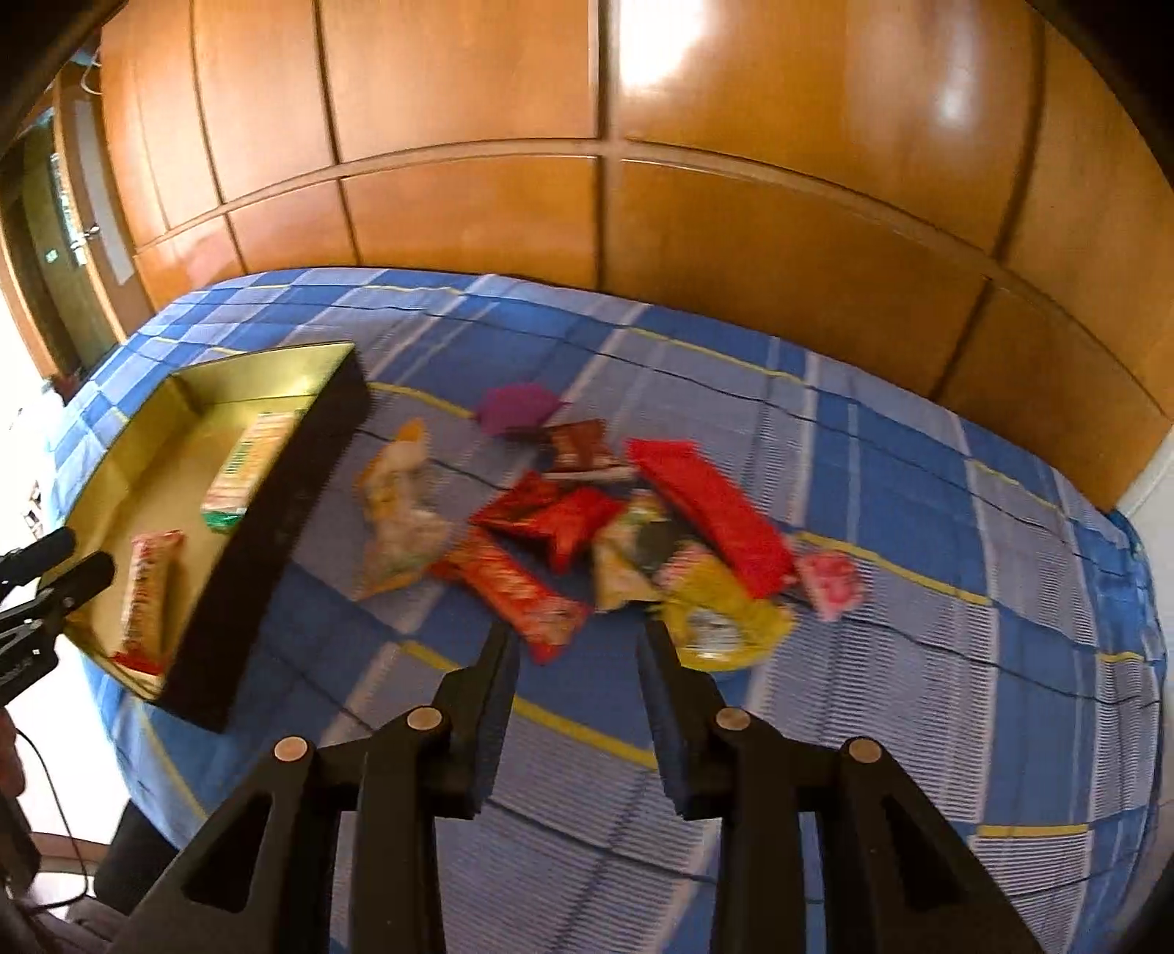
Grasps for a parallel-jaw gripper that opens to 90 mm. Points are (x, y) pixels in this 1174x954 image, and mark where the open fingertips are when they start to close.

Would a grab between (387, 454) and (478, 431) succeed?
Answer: No

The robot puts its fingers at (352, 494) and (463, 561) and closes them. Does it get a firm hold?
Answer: Yes

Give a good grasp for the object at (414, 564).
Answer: [[354, 536], [452, 500]]

